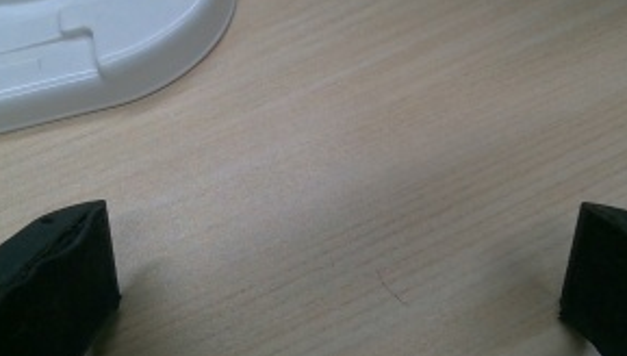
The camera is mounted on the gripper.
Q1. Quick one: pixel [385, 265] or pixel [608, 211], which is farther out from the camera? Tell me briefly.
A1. pixel [385, 265]

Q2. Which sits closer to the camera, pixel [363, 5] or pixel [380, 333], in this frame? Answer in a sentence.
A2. Pixel [380, 333] is nearer.

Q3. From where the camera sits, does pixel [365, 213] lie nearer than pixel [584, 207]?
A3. Nope

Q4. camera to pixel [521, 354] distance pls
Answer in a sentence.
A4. I'd say 9.7 cm.

